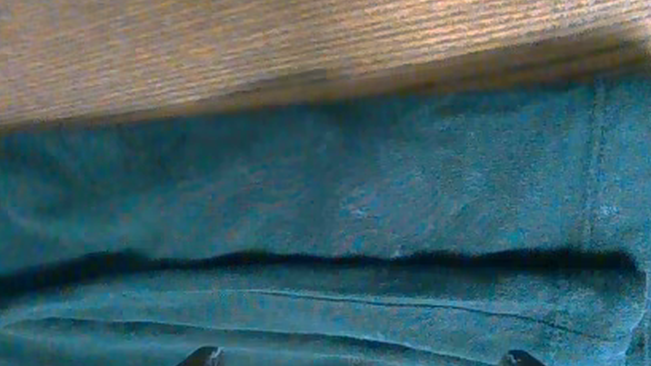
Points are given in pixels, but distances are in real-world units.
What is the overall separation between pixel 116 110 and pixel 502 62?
0.150 m

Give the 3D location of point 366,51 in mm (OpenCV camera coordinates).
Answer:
(14, -44, 172)

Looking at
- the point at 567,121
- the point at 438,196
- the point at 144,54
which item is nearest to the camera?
the point at 567,121

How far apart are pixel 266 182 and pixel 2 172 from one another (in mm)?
127

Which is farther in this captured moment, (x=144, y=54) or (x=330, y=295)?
(x=144, y=54)

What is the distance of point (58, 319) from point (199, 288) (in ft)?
0.298

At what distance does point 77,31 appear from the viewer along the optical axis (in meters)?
0.211

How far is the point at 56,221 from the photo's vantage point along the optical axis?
22.2 cm

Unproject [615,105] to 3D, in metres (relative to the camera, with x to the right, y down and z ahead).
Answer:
(0.076, -0.020, 0.131)

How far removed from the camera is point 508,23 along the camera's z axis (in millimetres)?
155

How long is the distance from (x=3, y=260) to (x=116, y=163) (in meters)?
0.083

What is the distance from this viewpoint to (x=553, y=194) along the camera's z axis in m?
0.143

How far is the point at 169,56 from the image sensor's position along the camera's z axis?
199 millimetres

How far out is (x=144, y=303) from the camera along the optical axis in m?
0.207

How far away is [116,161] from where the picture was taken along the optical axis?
20.9 cm

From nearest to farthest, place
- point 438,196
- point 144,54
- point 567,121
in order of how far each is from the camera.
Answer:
point 567,121 < point 438,196 < point 144,54

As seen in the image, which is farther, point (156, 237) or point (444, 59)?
point (156, 237)

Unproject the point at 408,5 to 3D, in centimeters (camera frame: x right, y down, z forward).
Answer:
(2.7, -5.7, 16.4)

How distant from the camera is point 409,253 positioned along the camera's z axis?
0.166 m

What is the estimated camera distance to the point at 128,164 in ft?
0.677

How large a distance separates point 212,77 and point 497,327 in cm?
13.2

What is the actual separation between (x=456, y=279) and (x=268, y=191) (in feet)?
0.230

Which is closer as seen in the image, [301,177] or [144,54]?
[301,177]
